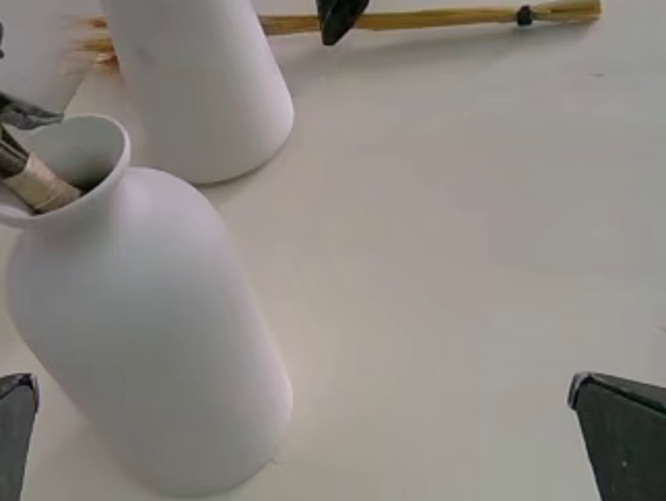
Would you say the surface at (442, 95) or the surface at (58, 328) is farther from the camera?
A) the surface at (58, 328)
B) the surface at (442, 95)
Answer: B) the surface at (442, 95)
How far away from the viewer does the surface at (654, 211) sit?
A) 0.357 meters
B) 0.238 meters
C) 0.805 meters
D) 0.536 meters
Answer: A) 0.357 meters
distance the surface at (440, 64) and the surface at (654, 211)
A) 0.148 meters
B) 0.088 meters
Answer: A) 0.148 meters
Quick one: the surface at (324, 438) or the surface at (203, 380), which is farther out from the camera?
A) the surface at (324, 438)
B) the surface at (203, 380)
Answer: A) the surface at (324, 438)
